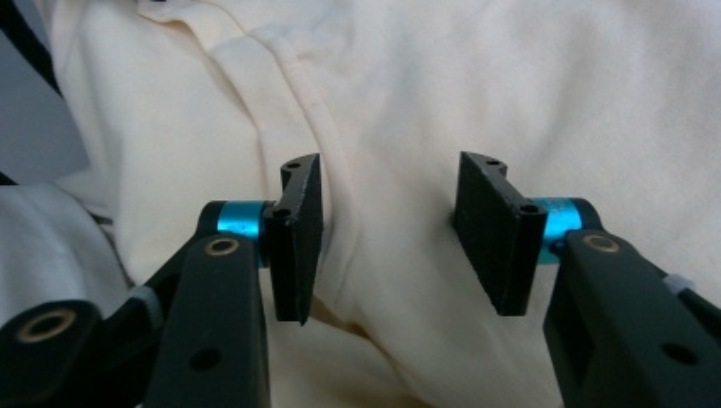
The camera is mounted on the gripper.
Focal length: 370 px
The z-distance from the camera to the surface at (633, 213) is 4.2 in.
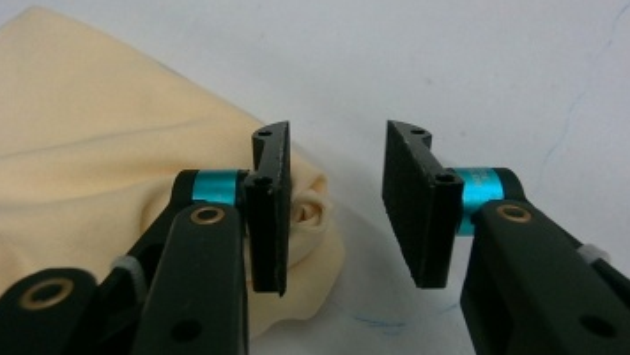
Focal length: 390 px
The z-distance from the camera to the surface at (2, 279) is 4.5 in.
